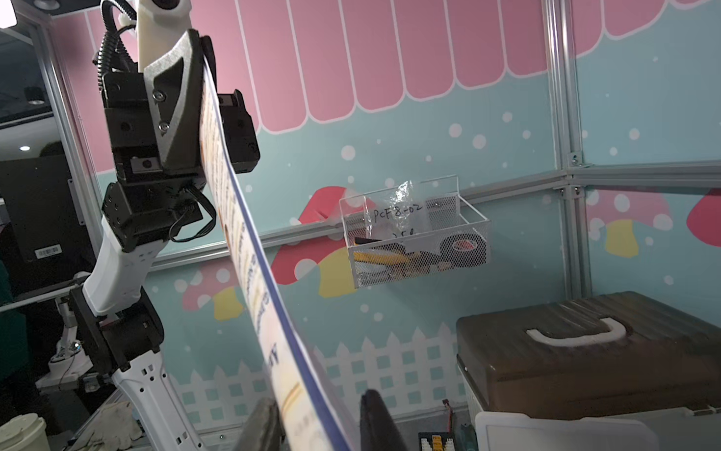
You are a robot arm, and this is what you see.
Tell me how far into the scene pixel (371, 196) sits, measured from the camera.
688 mm.
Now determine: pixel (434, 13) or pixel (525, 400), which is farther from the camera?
Pixel (434, 13).
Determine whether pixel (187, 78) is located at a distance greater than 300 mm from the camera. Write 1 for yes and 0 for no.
0
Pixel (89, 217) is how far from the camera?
642 mm.
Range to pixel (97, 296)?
380 mm.
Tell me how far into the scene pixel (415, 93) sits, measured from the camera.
726 mm.
